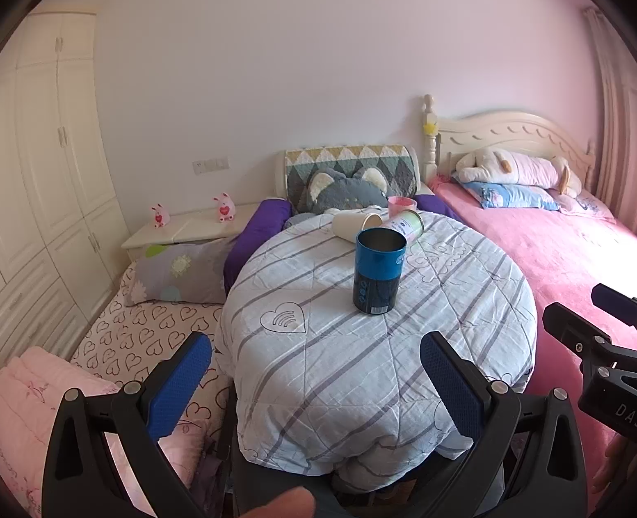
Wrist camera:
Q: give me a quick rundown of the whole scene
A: A blue and black cup stands on a round surface draped with a white and grey striped quilt, with a few more cups lying or standing behind it. Pillows and bedding are on both sides, with pink bedding on the right and tall cream wardrobes on the left. Black gripper parts show along the bottom and right edges.
Q: Does the camera see pixel 210,443 at a greater distance than the round table @ 504,319? (Y/N)
A: Y.
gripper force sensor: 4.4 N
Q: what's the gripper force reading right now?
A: 4.4 N
Q: Give the depth of pixel 247,48 relative to the camera. Measure in m.
A: 1.019
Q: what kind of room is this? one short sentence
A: It looks like a bedroom with more than one bed.
Q: Of pixel 297,122 and pixel 485,358, which lies nearer to the camera?
A: pixel 485,358
Q: Now find how far pixel 247,48 is from the round table @ 504,319. Measure in m.
A: 1.622
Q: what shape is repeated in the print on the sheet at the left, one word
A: Hearts
